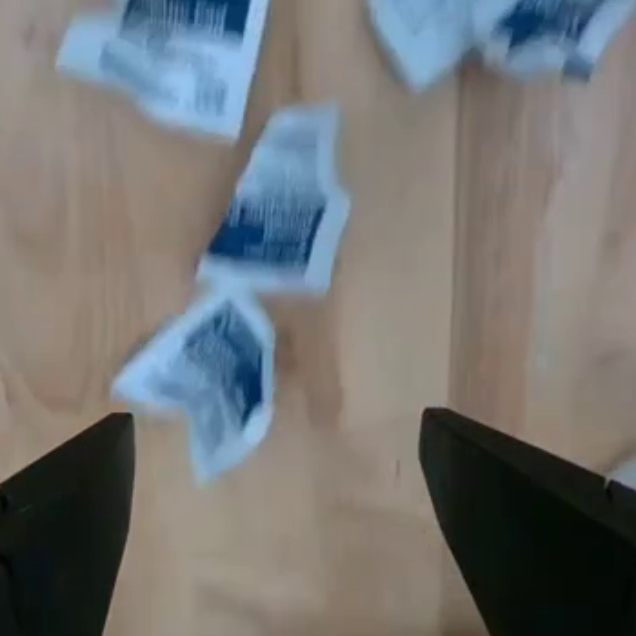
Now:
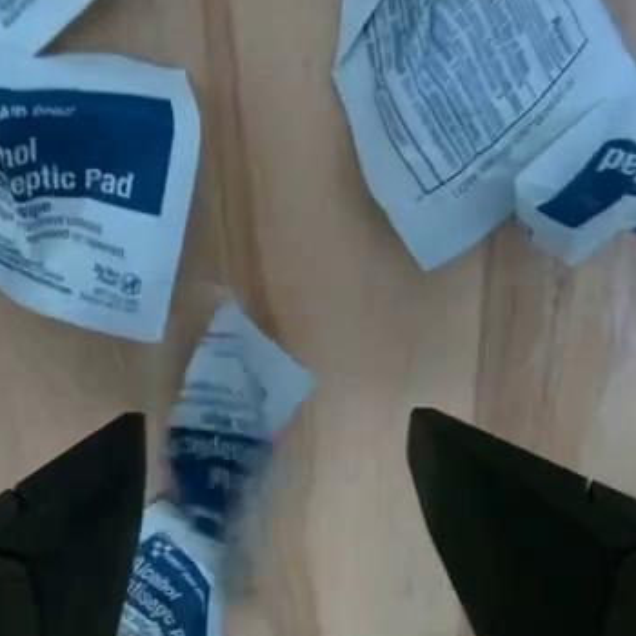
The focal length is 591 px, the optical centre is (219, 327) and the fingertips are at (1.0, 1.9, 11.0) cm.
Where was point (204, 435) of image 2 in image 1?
[264, 210]
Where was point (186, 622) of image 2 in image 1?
[244, 377]
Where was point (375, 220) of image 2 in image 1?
[381, 56]
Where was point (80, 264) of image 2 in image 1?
[187, 79]
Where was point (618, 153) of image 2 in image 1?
out of view
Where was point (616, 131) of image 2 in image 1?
out of view
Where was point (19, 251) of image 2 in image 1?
[146, 71]
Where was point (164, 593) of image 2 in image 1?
[227, 356]
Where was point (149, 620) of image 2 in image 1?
[215, 378]
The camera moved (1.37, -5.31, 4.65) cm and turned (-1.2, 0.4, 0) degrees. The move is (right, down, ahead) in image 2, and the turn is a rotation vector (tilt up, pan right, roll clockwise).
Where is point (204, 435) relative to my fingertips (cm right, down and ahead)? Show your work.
In image 1: (264, 210)
Lens distortion: small
With the camera's turn undone = (264, 210) rotated by (1.2, -0.4, 0) degrees = (260, 197)
Parallax in y = 197 - 435 = -238 px
Pixels from centre = 197 - 327 = -130 px
Depth = (focal length × move down - pixels from centre × move ahead) / parallax = (591 × (-5.31) - (-130) × 4.65) / (-238) = (-3138.21 - (-604.5)) / (-238) = -2533.71 / (-238) = 10.6 cm
Right of the camera = (x - centre x) × depth / focal length = (204 - 219) × 10.6 / 591 = -0.3 cm
Down from the camera = (y - centre y) × depth / focal length = (435 - 327) × 10.6 / 591 = 1.9 cm
From the fingertips = (right, down, depth) - fingertips = (-0.3, 1.9, 10.6) - (1.0, 1.9, 11.0) = (-1.3, 0.0, -0.4) cm
If I closed now, would that point be between the fingertips? yes
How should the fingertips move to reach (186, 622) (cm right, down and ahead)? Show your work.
In image 1: (244, 377)
Lens distortion: small
With the camera's turn undone = (244, 377) rotated by (1.2, -0.4, 0) degrees = (240, 365)
Parallax in y = 365 - 622 = -257 px
Pixels from centre = 365 - 327 = 38 px
Depth = (focal length × move down - pixels from centre × move ahead) / parallax = (591 × (-5.31) - 38 × 4.65) / (-257) = (-3138.21 - 176.7) / (-257) = -3314.91 / (-257) = 12.9 cm
Right of the camera = (x - centre x) × depth / focal length = (186 - 219) × 12.9 / 591 = -0.7 cm
Down from the camera = (y - centre y) × depth / focal length = (622 - 327) × 12.9 / 591 = 6.4 cm
From the fingertips = (right, down, depth) - fingertips = (-0.7, 6.4, 12.9) - (1.0, 1.9, 11.0) = (-1.7, 4.5, 1.9) cm
If I closed now, would that point be between the fingertips? no
